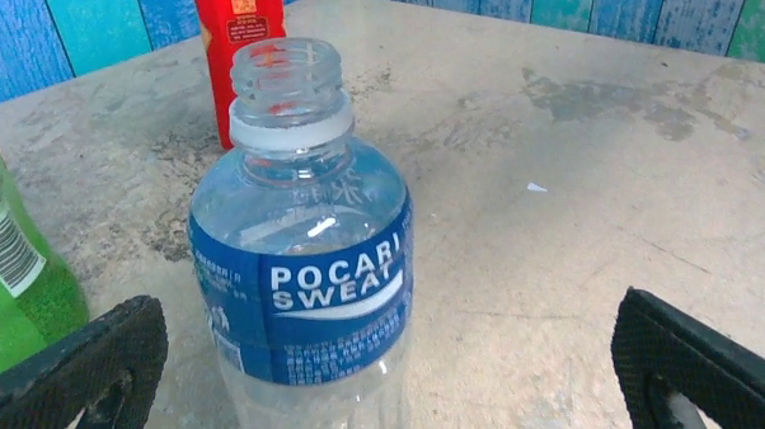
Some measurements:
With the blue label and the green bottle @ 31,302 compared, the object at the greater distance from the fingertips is the green bottle.
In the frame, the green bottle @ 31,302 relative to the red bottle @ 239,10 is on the left.
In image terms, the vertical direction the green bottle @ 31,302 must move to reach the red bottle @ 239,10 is up.
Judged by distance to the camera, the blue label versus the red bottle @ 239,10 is closer.
